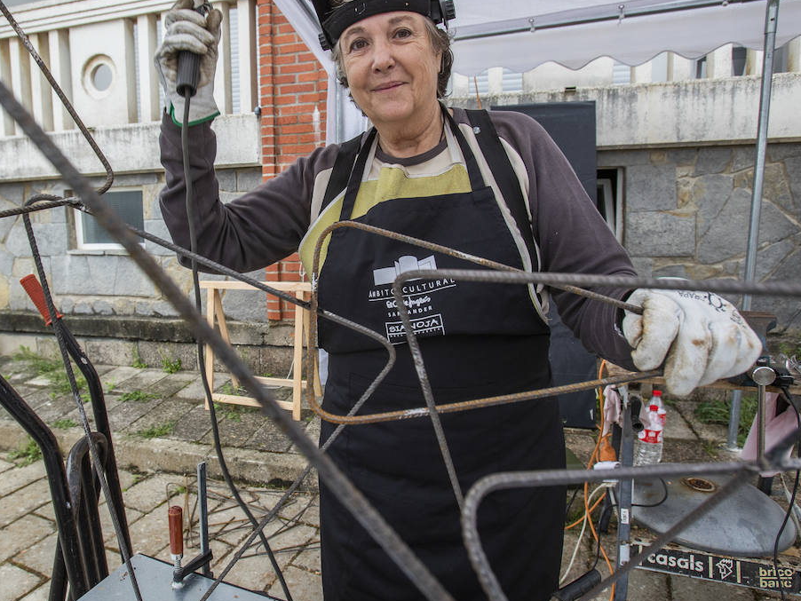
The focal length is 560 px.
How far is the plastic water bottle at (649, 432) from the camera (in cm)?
220.5
